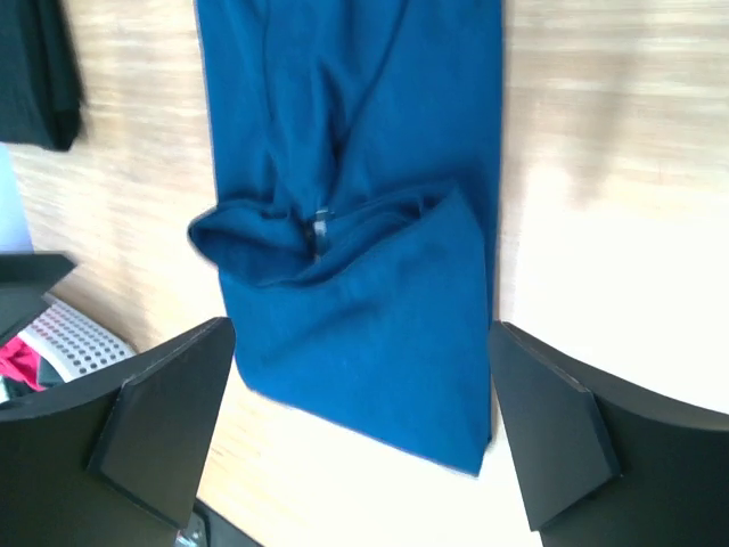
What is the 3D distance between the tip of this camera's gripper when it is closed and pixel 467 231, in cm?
11.5

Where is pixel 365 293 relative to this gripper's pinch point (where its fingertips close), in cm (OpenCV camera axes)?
(0.2, -0.5, 14.0)

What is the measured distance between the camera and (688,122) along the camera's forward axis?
7.63 inches

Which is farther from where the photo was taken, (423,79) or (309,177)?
(309,177)

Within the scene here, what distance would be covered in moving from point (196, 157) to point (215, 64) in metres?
0.090

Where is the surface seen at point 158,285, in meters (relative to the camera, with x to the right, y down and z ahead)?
(-0.220, 0.013, 0.471)

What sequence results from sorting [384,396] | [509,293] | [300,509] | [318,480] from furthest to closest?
[300,509] > [318,480] > [384,396] > [509,293]

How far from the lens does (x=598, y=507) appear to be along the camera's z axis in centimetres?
7.9

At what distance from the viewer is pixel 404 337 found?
283 mm

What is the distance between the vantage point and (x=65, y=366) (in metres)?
0.469

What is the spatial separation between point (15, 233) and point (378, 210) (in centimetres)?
61.4

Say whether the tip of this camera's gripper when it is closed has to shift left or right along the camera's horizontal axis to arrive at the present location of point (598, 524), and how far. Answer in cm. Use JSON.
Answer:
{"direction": "right", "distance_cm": 4.5}

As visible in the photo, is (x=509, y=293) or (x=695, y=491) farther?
(x=509, y=293)

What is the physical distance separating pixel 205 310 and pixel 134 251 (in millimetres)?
113

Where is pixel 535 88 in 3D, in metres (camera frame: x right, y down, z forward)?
(0.085, -0.092, 0.221)

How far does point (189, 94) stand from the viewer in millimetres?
353

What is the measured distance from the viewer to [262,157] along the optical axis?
0.309 metres

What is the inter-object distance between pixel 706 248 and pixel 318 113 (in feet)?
0.690

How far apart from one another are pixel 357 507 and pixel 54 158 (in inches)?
19.73

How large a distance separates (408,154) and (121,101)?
11.79 inches

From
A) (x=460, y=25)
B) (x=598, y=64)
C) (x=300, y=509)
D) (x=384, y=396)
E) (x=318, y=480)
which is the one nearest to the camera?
(x=598, y=64)

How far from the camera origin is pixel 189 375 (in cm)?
11.2

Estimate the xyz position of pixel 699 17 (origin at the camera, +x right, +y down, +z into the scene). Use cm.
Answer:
(13.7, -10.4, 18.1)

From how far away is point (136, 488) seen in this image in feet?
0.284

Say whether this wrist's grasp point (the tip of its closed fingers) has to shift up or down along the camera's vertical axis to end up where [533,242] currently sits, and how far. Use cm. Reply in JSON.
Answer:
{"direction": "up", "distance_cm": 3.5}

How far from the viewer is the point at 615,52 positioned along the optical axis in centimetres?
19.9

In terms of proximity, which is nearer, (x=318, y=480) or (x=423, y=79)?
(x=423, y=79)
